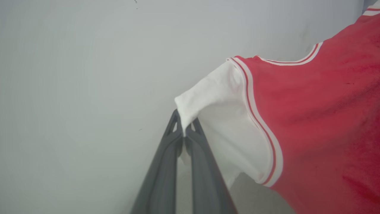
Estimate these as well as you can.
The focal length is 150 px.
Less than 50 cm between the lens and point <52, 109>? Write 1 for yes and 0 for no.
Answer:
1
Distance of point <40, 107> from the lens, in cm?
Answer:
It's 30.0 cm away.
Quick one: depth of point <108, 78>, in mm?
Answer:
Roughly 339 mm from the viewpoint.
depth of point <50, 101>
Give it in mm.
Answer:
306 mm, roughly.
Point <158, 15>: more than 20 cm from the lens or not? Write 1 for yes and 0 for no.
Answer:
1
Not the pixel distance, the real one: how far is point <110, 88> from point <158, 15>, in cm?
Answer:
I get 20.7 cm.
